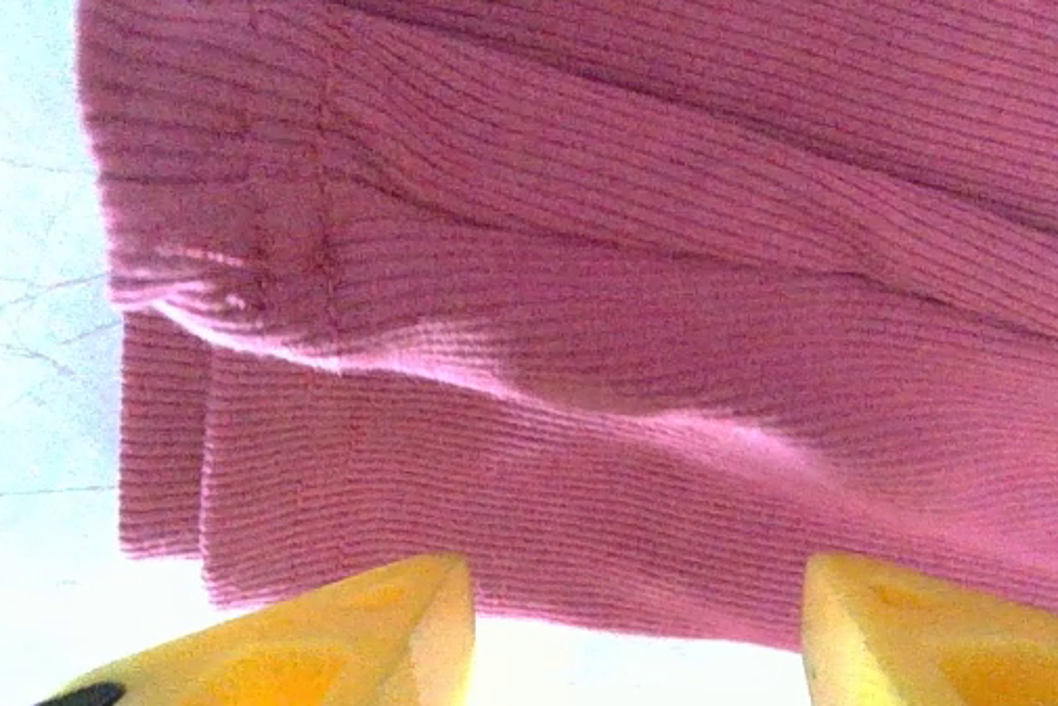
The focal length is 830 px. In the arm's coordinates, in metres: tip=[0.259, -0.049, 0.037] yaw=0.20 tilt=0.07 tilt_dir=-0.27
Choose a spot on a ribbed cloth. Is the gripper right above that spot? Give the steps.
Ribbed cloth: at (650, 193)
Going straight down, the gripper lands at: (627, 477)
Gap right in the image ≈ 0.002 m
Gap up in the image ≈ 0.042 m
Image right, in the arm's axes = (cos(yaw), sin(yaw)) = (cos(0.20), sin(0.20)) = (0.980, 0.199)
Image up, in the arm's axes = (-sin(yaw), cos(yaw)) = (-0.199, 0.980)
Move = gap right × image right + gap up × image up = 0.002 × (0.980, 0.199) + 0.042 × (-0.199, 0.980) = (-0.006, 0.042) m
Goal = tip + move = (0.259, -0.049) + (-0.006, 0.042) = (0.253, -0.007) m
Length of the move = √((-0.006)² + 0.042²) = 0.042 m
Lined up (within 0.02 m)? 0.042 ≥ 0.02, so no
